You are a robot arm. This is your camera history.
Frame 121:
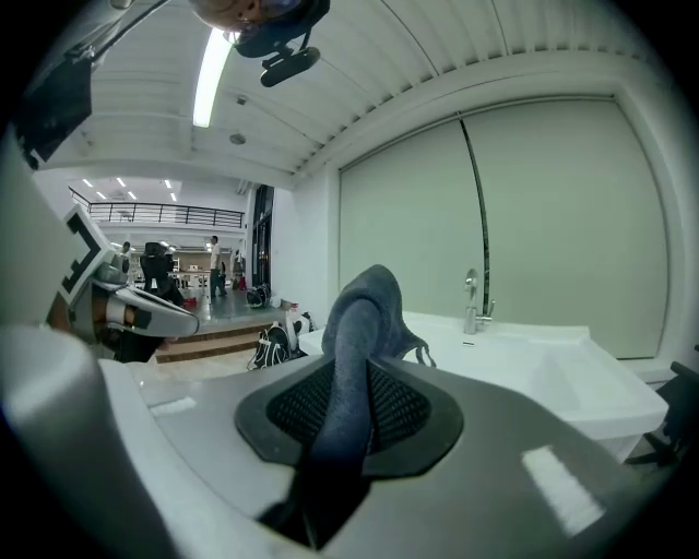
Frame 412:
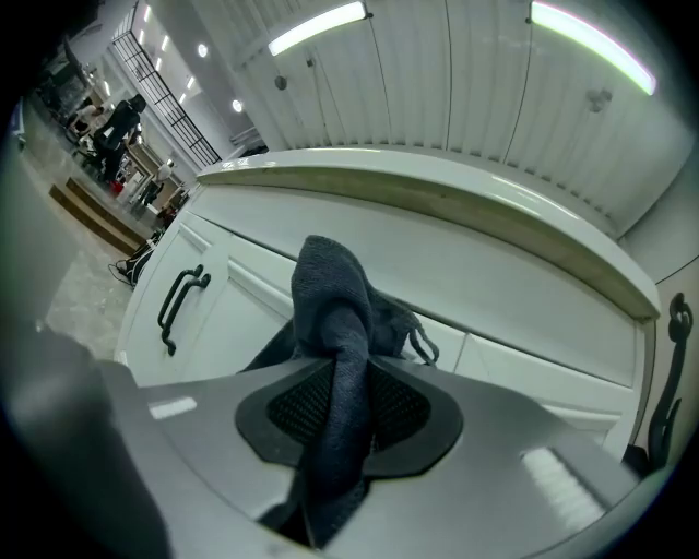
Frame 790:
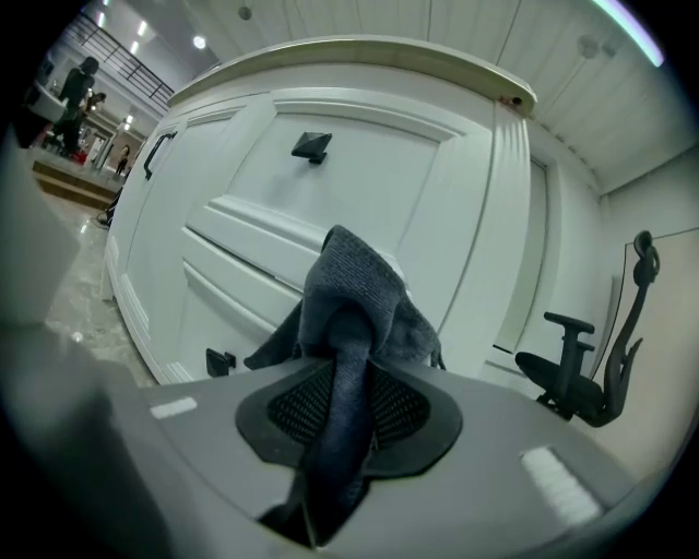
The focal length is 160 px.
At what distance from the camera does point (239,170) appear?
roughly 0.14m
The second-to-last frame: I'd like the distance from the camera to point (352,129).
roughly 1.78m
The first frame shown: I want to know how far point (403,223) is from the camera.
roughly 1.53m
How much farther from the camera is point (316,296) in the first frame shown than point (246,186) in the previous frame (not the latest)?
1.99m
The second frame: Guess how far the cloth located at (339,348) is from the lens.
roughly 0.10m
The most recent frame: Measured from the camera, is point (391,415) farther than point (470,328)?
no
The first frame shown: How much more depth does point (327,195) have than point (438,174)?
roughly 0.80m
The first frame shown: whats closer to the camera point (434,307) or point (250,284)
point (434,307)
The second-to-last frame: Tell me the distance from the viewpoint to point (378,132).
roughly 1.70m
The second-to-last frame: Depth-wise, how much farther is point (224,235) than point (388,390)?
roughly 0.12m
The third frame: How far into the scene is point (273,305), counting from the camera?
roughly 0.12m
